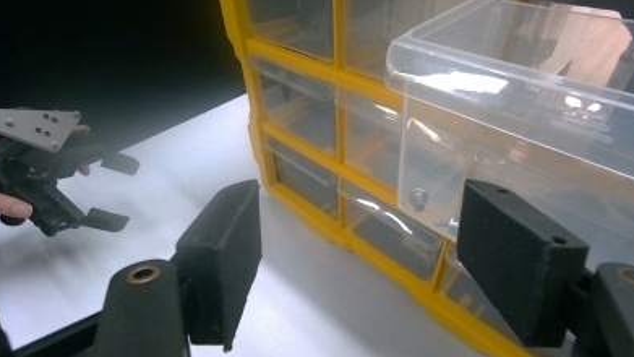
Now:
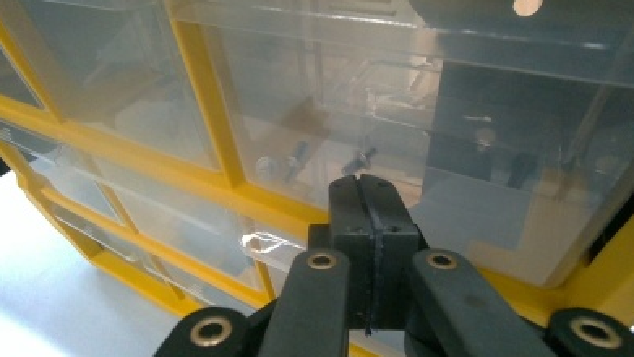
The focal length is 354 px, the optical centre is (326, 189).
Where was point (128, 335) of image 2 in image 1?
[294, 247]
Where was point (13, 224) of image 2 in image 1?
[206, 153]
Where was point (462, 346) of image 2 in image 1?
on the gripper
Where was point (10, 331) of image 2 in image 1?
hidden
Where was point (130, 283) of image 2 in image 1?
[300, 209]
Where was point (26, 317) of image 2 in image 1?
hidden
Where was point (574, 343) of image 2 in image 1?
on the gripper
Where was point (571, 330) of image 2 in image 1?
on the gripper
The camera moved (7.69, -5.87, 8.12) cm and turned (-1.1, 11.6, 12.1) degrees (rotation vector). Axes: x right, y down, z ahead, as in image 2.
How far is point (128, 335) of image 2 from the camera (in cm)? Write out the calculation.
Match in image 1: (294, 247)
Lens distortion: small
Without the rotation = (294, 247) rotated by (1.1, -11.6, -12.1) degrees = (233, 255)
Shift in x = 233 - 128 = 105 px
Pixels from centre = 233 - 326 = -93 px
Depth = (focal length × move right - pixels from centre × move ahead) / shift = (354 × 7.69 - (-93) × 8.12) / 105 = (2722.26 - (-755.16)) / 105 = 3477.42 / 105 = 33.1 cm
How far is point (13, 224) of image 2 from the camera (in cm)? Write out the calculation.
Match in image 1: (206, 153)
Lens distortion: small
Without the rotation = (206, 153) rotated by (1.1, -11.6, -12.1) degrees = (113, 179)
Shift in x = 113 - 13 = 100 px
Pixels from centre = 113 - 326 = -213 px
Depth = (focal length × move right - pixels from centre × move ahead) / shift = (354 × 7.69 - (-213) × 8.12) / 100 = (2722.26 - (-1729.56)) / 100 = 4451.82 / 100 = 44.5 cm
